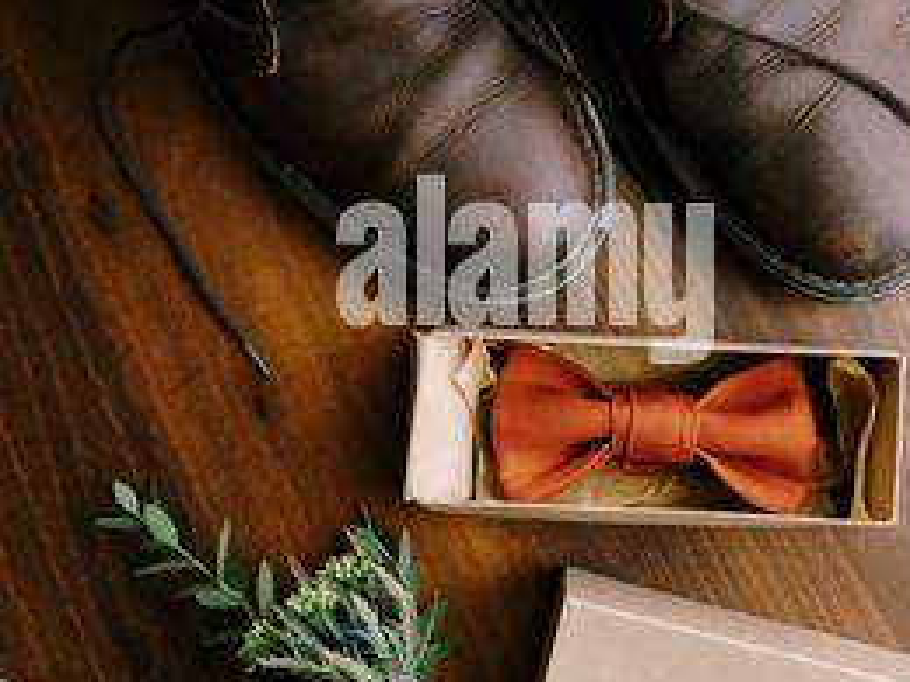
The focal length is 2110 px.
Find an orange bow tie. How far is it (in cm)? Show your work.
Position in the image: (652, 428)
Edges: (495, 421), (817, 438)
Apparent size = sqrt((817 - 495)^2 + (438 - 421)^2) = 322 px
Real size: about 10.7 cm
Depth = focal length * real size / apparent size = 2110 * 10.7 / 322 = 70.1 cm
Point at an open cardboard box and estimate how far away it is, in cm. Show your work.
Position in the image: (635, 358)
Edges: (414, 421), (901, 438)
Apparent size = sqrt((901 - 414)^2 + (438 - 421)^2) = 487 px
Real size: about 16.2 cm
Depth = focal length * real size / apparent size = 2110 * 16.2 / 487 = 70.2 cm
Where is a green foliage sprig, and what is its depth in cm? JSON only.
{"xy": [323, 641], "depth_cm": 70.5}
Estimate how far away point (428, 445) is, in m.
0.690
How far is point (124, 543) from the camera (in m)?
0.741
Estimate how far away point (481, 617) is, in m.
0.737
